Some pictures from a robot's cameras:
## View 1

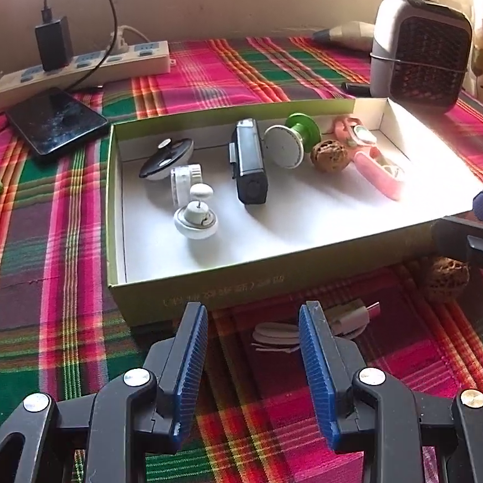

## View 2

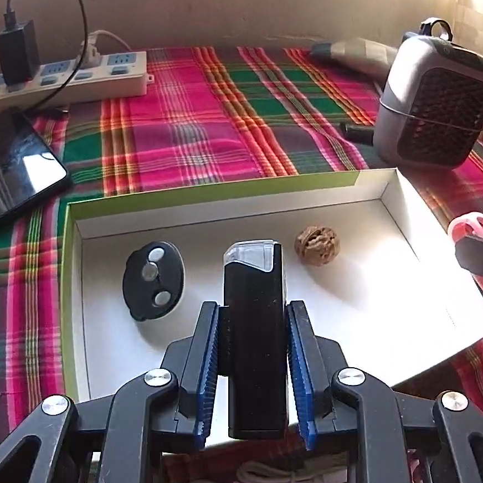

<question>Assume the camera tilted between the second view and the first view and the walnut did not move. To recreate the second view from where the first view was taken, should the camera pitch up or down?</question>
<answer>up</answer>
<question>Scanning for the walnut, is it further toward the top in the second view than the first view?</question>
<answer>no</answer>
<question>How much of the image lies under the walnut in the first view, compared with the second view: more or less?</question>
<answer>more</answer>
